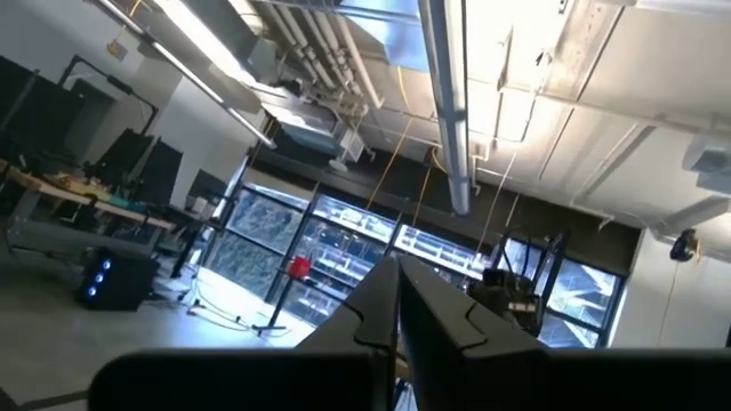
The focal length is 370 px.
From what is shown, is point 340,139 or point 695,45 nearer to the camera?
point 695,45

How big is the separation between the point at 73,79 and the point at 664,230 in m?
6.26

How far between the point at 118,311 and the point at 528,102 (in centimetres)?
407.7

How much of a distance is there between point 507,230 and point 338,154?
2.54 m

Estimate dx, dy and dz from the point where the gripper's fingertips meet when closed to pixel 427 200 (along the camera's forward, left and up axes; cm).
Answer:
(502.1, -81.9, 14.3)

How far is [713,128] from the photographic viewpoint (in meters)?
2.59

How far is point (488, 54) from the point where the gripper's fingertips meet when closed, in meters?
3.05

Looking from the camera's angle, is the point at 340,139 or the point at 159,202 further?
the point at 340,139

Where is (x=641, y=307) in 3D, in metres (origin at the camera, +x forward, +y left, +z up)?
(3.838, -2.870, -1.032)

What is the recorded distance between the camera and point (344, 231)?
17.166ft

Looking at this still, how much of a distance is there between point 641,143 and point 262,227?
4680 mm

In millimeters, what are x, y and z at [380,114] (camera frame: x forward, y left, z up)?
(4547, -161, 1162)

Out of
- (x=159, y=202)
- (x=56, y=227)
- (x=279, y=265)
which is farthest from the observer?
(x=279, y=265)

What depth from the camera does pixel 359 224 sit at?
5.22 m

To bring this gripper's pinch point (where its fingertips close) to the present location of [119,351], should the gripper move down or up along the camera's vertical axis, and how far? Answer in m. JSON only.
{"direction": "down", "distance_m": 1.006}

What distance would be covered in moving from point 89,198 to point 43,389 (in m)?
1.60

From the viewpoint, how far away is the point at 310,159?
5.76 meters

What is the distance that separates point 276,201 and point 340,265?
146.1cm

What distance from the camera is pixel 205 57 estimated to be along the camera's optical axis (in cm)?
437.4

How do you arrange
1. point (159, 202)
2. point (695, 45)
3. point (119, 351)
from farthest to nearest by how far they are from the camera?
point (159, 202)
point (119, 351)
point (695, 45)

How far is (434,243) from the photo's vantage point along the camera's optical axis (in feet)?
16.16

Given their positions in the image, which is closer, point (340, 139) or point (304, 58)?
point (304, 58)

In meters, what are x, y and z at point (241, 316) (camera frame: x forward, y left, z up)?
(4.658, 1.594, -1.358)

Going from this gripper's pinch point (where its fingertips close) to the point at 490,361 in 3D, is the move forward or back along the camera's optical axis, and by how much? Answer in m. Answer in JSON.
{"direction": "back", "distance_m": 0.060}

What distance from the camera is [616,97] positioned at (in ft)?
9.03

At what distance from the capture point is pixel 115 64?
12.754 feet

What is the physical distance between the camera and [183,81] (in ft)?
14.66
